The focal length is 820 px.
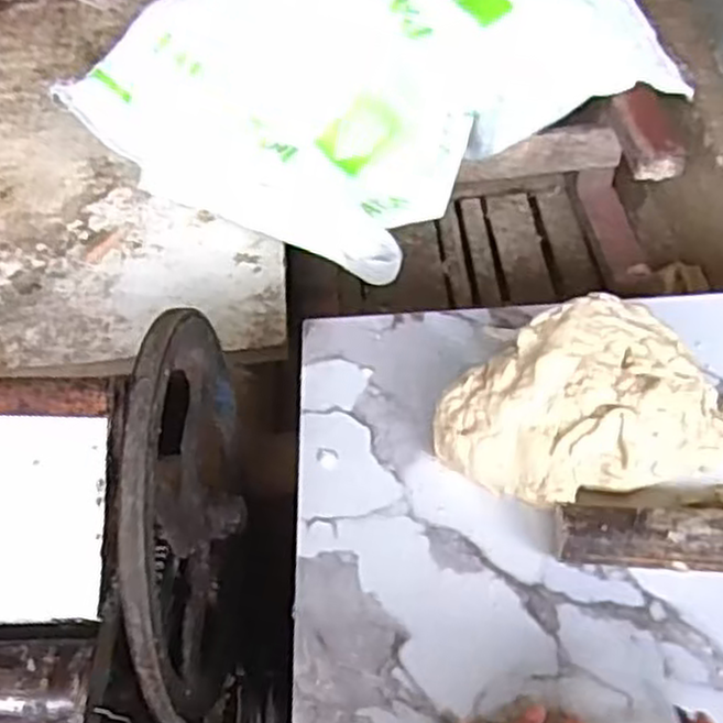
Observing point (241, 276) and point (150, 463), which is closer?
point (150, 463)

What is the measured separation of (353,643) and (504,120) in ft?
2.43

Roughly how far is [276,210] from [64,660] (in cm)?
65.9

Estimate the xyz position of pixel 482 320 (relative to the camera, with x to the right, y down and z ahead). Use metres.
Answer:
(0.090, -0.028, 0.622)

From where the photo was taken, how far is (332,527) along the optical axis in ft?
1.69

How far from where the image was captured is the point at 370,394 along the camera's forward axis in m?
0.58

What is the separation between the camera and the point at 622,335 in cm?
51.1

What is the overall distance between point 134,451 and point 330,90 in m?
0.67

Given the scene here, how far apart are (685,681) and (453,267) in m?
0.83

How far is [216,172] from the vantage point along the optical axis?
1014mm

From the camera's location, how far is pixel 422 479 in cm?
53.4

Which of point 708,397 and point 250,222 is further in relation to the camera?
point 250,222

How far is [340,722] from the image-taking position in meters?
0.43

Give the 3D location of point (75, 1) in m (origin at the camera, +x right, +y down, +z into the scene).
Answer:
(-0.442, -0.547, 1.354)

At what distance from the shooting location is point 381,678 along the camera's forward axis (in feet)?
1.48

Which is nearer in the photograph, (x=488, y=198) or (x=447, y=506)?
(x=447, y=506)

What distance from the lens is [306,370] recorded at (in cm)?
60.0

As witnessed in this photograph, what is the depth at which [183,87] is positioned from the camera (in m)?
0.98

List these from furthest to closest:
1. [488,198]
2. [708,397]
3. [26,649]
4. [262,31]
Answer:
1. [488,198]
2. [262,31]
3. [708,397]
4. [26,649]

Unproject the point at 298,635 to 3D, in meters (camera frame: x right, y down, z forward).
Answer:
(-0.037, 0.162, 0.471)

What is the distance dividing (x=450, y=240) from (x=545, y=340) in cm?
75.2

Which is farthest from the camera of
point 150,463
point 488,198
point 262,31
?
point 488,198

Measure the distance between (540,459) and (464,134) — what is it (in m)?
0.58
